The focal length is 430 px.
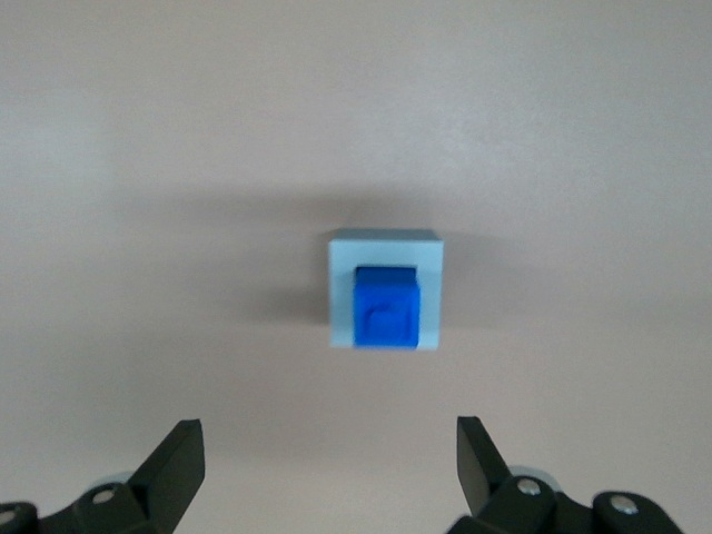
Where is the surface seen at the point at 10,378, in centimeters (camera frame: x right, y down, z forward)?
(-39.9, 12.7, 48.4)

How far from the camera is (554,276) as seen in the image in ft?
1.407

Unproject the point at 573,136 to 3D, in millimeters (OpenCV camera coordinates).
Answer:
(200, -124, 402)

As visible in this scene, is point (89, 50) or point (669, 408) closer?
point (89, 50)

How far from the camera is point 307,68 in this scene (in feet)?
1.318

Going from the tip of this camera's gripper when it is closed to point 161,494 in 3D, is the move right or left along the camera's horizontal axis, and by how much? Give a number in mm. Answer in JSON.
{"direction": "left", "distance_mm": 42}

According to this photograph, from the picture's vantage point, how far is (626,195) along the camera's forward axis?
410 mm

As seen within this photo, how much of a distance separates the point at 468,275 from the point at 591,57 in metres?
0.229

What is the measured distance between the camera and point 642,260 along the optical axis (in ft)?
1.382

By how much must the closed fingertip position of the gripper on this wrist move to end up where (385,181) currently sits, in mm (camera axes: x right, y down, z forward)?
(34, -137, 265)

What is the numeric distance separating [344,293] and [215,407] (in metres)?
0.230

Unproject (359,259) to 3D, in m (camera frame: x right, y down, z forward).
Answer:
(-0.001, -0.007, 0.359)

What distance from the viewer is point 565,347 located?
44.3cm

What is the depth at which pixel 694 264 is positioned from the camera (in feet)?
1.376

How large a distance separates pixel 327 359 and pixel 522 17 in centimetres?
38.0

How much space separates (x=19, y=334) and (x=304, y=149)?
1.246 ft

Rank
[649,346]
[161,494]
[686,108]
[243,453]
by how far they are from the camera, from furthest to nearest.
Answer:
[243,453]
[649,346]
[686,108]
[161,494]

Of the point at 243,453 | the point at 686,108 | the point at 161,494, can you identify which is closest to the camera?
the point at 161,494

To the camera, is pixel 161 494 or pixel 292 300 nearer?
pixel 161 494

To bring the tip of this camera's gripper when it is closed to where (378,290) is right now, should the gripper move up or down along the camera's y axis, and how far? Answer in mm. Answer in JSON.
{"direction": "up", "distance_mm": 37}

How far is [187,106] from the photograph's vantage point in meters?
0.415

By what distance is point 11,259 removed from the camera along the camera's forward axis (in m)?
0.455

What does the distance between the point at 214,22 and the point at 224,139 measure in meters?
0.106

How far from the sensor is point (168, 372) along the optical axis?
1.549 feet

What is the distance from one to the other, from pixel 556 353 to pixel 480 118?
251 mm

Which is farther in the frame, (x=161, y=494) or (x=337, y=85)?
(x=337, y=85)

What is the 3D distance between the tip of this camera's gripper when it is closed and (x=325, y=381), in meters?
0.319
